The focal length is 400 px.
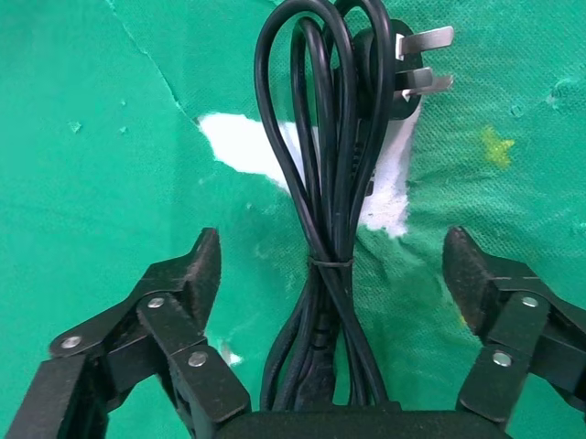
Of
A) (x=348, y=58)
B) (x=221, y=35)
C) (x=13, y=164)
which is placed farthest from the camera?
(x=13, y=164)

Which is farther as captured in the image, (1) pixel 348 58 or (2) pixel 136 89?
(2) pixel 136 89

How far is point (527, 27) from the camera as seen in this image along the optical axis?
0.15m

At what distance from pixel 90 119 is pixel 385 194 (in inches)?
6.69

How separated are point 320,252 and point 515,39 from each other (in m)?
0.12

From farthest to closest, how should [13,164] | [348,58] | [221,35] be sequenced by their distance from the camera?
[13,164], [221,35], [348,58]

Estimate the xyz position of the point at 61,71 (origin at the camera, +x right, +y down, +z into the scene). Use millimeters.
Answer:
(-132, -84, 232)

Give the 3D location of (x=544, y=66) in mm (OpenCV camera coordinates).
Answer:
(100, -61, 154)

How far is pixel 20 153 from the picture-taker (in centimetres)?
24.9

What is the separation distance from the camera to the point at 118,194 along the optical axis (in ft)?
0.75

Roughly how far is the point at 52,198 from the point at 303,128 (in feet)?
0.56

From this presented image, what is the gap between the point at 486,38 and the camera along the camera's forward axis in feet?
0.52

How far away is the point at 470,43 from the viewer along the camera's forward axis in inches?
6.38

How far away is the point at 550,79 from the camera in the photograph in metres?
0.15

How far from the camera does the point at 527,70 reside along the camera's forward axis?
0.513 ft

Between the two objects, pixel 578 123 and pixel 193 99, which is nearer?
pixel 578 123

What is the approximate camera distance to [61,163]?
0.24 metres

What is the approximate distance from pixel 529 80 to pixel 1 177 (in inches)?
11.72

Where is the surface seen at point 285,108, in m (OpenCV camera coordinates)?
(-0.003, -0.052, 0.186)

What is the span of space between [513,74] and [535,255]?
2.98 inches

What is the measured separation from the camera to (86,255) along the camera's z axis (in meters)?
0.24

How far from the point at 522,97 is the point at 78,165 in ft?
0.76

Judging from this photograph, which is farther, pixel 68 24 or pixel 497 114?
pixel 68 24
